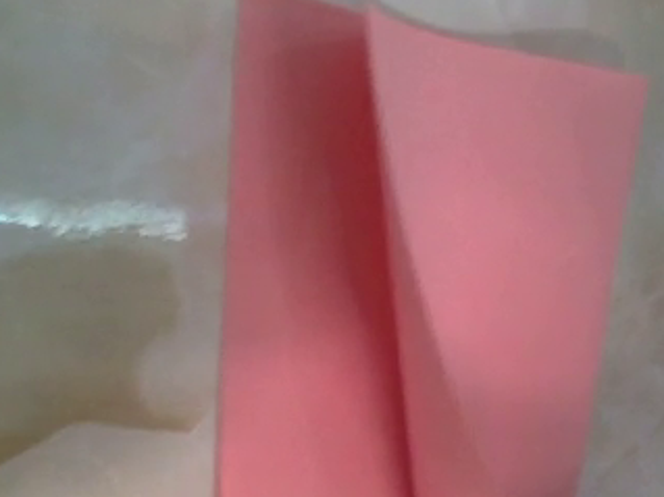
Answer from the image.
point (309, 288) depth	13 centimeters
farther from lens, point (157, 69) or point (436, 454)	point (436, 454)
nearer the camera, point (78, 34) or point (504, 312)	point (78, 34)
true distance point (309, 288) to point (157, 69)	4 centimeters
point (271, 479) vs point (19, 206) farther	point (271, 479)
